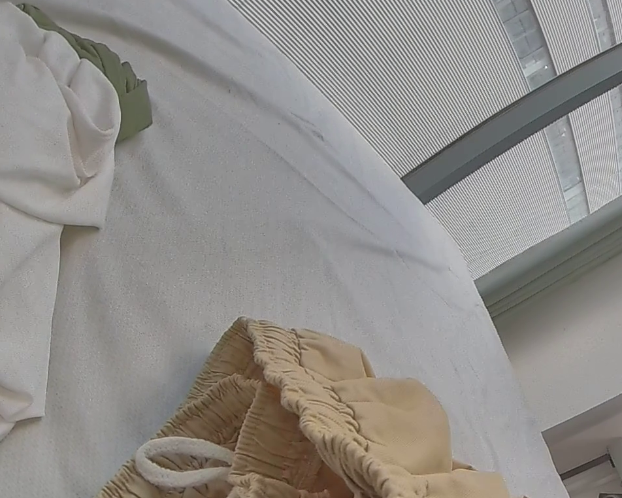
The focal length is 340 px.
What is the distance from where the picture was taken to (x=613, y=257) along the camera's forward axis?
148.3cm

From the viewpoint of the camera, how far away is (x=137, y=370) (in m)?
0.170

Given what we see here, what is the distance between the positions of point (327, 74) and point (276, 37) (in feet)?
0.696

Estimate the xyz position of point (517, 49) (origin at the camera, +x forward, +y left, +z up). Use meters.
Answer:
(1.107, -0.727, 0.824)

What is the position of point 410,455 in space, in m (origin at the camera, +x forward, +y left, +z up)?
(0.106, -0.034, -0.076)

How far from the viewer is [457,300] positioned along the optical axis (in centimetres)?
82.3

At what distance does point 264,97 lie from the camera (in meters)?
0.569

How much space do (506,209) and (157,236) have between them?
5.441ft

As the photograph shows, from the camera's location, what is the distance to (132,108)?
0.258 metres

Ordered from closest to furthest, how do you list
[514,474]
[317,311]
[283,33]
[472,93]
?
[317,311], [514,474], [283,33], [472,93]

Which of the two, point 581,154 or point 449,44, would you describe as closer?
point 449,44

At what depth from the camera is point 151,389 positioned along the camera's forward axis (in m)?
0.167

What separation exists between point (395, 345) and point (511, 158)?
1.313 m

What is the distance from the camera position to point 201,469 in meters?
0.131

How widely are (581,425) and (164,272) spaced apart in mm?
2395

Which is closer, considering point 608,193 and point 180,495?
point 180,495

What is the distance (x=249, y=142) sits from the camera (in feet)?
1.401

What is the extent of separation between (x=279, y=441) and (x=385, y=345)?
275 millimetres

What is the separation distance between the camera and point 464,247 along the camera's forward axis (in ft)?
5.447

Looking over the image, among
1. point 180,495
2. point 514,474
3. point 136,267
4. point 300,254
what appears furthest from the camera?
point 514,474

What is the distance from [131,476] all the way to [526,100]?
5.319 ft

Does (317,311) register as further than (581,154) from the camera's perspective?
No

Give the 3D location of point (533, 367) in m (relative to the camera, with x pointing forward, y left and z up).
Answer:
(1.569, -1.259, -0.643)
